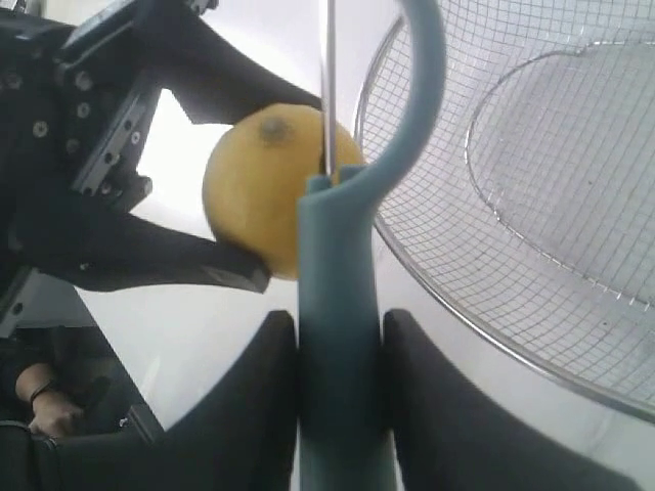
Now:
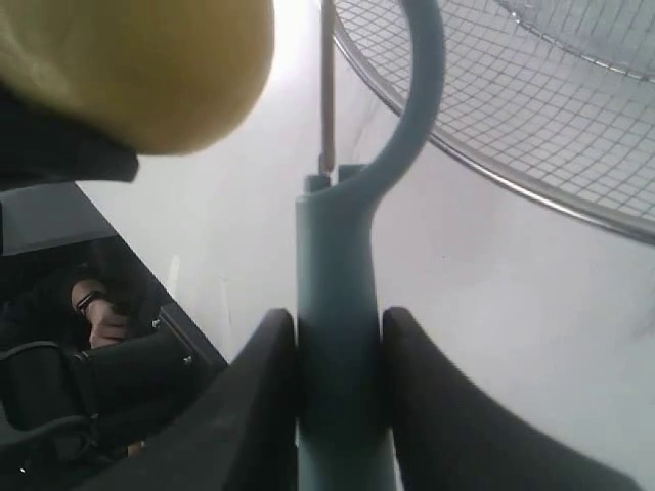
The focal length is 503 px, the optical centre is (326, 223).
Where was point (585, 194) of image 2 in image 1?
[541, 353]
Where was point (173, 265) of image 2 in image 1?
[152, 365]
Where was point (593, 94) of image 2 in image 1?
[548, 281]
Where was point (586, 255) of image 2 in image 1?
[540, 403]
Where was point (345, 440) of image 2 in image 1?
moved
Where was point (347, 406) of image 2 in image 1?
moved
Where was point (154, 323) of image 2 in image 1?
[121, 422]
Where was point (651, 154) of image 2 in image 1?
[589, 333]
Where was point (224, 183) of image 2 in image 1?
[227, 296]
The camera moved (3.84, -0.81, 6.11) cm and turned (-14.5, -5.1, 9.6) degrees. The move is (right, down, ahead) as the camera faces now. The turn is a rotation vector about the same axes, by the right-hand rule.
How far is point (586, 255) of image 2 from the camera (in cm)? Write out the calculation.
In image 1: (540, 403)
Lens distortion: small
With the camera's turn undone = (540, 403) rotated by (14.5, 5.1, -9.6) degrees = (600, 233)
Disparity in y = 233 - 255 = -22 px
Pixels from centre = 233 - 223 = 10 px
Depth = (focal length * move down - pixels from centre * move ahead) / disparity = (503 * (-0.81) - 10 * 6.11) / (-22) = (-407.43 - 61.1) / (-22) = -468.53 / (-22) = 21.3 cm
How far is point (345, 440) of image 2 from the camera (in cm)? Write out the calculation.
In image 1: it moved, so can't triangulate
Depth ≈ 9.4 cm
